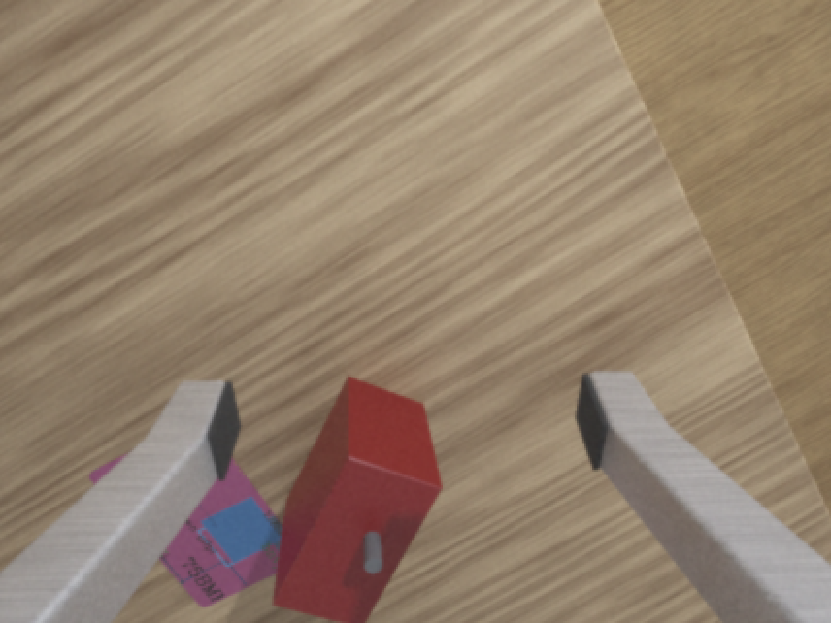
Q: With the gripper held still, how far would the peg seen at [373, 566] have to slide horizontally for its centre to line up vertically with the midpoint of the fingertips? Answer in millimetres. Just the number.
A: 88
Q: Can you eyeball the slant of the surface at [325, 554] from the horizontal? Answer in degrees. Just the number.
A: 0
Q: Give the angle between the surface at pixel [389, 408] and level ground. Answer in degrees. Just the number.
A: 90
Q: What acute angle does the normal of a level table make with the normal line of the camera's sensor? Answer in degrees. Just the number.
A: 24
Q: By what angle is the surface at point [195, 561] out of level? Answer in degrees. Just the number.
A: 0
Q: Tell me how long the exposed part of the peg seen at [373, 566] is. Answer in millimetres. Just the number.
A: 12
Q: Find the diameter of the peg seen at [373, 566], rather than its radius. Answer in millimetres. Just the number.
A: 6
